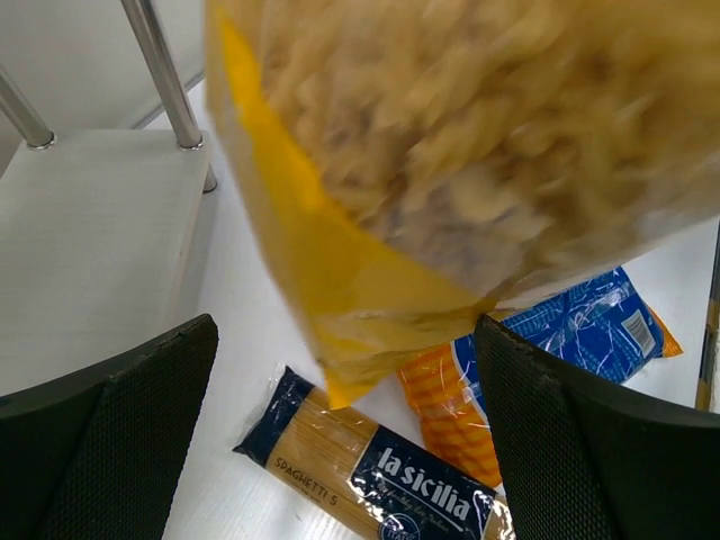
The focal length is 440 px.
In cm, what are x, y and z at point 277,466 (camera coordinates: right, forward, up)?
(-6.6, 35.0, -15.3)

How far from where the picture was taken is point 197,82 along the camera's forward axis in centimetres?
65.8

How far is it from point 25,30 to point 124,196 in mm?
201

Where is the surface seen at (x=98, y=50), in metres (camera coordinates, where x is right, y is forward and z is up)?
(-0.313, 0.522, 0.268)

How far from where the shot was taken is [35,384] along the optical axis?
33.2cm

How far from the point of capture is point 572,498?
0.253 feet

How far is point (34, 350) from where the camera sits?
34.6 centimetres

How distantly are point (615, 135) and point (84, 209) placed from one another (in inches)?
18.04

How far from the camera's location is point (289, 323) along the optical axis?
439 mm

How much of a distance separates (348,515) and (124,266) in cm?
28.2

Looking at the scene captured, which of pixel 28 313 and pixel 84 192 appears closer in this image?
pixel 28 313

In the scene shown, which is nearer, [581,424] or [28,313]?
[581,424]

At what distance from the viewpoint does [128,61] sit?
56.3 centimetres

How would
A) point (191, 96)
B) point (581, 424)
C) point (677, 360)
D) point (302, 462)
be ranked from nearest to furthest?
point (581, 424) → point (302, 462) → point (677, 360) → point (191, 96)

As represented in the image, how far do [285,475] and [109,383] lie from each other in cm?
29.3

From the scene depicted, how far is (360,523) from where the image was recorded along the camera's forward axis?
0.329 meters

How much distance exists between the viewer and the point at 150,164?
1.495 feet

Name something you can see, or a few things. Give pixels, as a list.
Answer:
- bag (473, 147)
